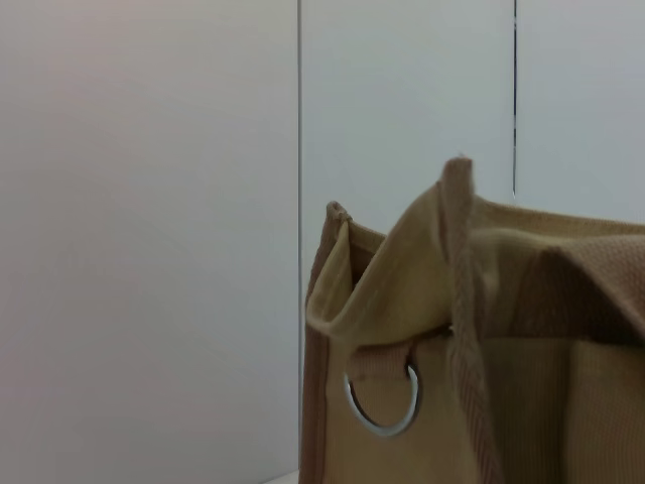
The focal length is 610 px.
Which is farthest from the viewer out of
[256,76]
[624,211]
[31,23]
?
[624,211]

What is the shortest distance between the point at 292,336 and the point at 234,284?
0.238ft

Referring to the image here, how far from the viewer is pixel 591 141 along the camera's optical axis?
671 millimetres

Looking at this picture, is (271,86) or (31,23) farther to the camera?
(271,86)

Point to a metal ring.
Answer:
(382, 404)

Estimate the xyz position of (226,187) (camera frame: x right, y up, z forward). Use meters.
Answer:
(-0.065, 0.042, 0.449)

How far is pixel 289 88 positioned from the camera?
48.7 cm

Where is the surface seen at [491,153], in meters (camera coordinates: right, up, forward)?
(0.191, 0.099, 0.673)

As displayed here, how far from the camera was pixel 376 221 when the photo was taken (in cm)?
55.5

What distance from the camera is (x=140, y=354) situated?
1.341ft

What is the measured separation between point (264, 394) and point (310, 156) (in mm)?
194

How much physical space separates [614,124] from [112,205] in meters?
0.527

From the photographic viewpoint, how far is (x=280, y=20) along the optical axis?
1.579 ft

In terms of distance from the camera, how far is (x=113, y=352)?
397 millimetres

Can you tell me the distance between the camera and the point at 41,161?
36.8 centimetres

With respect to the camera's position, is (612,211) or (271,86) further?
(612,211)

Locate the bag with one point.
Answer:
[403,304]

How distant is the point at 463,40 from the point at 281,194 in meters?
0.283

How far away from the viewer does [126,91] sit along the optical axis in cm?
40.1
